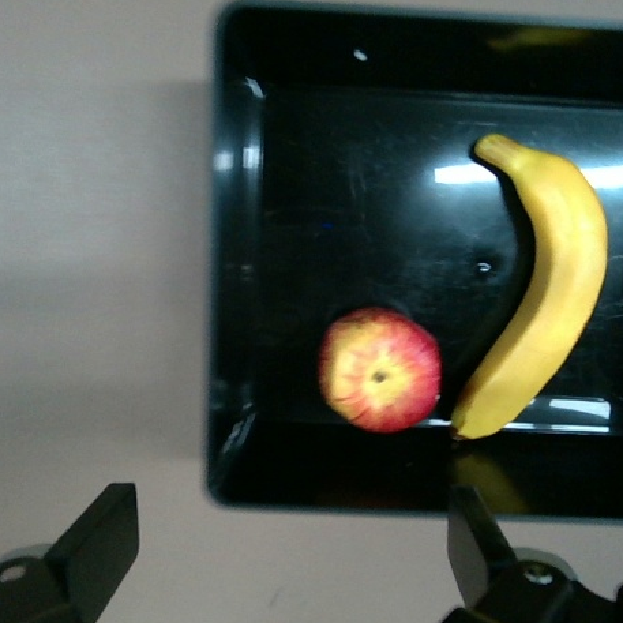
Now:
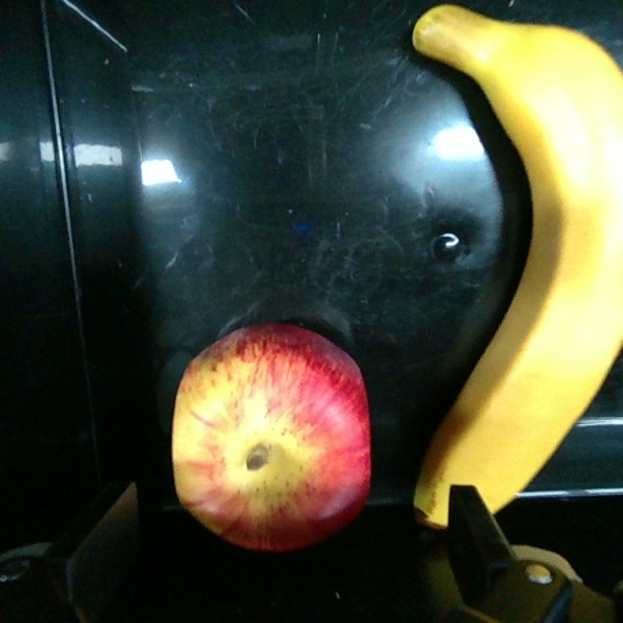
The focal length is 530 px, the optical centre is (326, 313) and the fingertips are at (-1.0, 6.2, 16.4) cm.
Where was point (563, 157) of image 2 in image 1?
[555, 229]
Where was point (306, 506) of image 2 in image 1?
[403, 405]
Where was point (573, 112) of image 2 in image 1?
[563, 205]
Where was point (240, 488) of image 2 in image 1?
[370, 392]
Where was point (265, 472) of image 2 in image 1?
[384, 384]
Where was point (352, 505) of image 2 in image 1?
[427, 407]
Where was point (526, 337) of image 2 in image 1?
[527, 327]
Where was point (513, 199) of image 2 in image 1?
[523, 246]
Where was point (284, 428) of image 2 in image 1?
[397, 361]
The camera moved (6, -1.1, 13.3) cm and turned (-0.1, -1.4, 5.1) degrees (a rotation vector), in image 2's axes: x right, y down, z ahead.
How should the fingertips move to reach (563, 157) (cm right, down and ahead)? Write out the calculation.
In image 1: (555, 229)
Lens distortion: small
With the camera's turn undone = (555, 229) rotated by (0.1, 1.4, -5.1) degrees = (562, 206)
Parallax in y = 206 - 157 = 49 px
Pixels from centre = 206 - 313 = -107 px
Depth = (focal length * move down - pixels from centre * move ahead) / parallax = (530 * (-1.1) - (-107) * 13.3) / 49 = (-583 - (-1423.1)) / 49 = 840.1 / 49 = 17.1 cm
Right of the camera = (x - centre x) * depth / focal length = (563 - 326) * 17.1 / 530 = 7.6 cm
Down from the camera = (y - centre y) * depth / focal length = (157 - 313) * 17.1 / 530 = -5.0 cm
From the fingertips = (right, down, depth) - fingertips = (7.6, -5.0, 17.1) - (-1.0, 6.2, 16.4) = (8.6, -11.2, 0.7) cm
Would closing now pinch that exact spot? no
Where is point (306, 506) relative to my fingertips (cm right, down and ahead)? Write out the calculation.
In image 1: (403, 405)
Lens distortion: small
With the camera's turn undone = (403, 405) rotated by (0.1, 1.4, -5.1) degrees = (424, 397)
Parallax in x = 424 - 306 = 118 px
Pixels from centre = 424 - 326 = 98 px
Depth = (focal length * move right - pixels from centre * move ahead) / parallax = (530 * 6 - 98 * 13.3) / 118 = (3180 - 1303.4) / 118 = 1876.6 / 118 = 15.9 cm
Right of the camera = (x - centre x) * depth / focal length = (306 - 326) * 15.9 / 530 = -0.6 cm
Down from the camera = (y - centre y) * depth / focal length = (506 - 313) * 15.9 / 530 = 5.8 cm
From the fingertips = (right, down, depth) - fingertips = (-0.6, 5.8, 15.9) - (-1.0, 6.2, 16.4) = (0.4, -0.4, -0.5) cm
Would closing now pinch that exact spot? yes
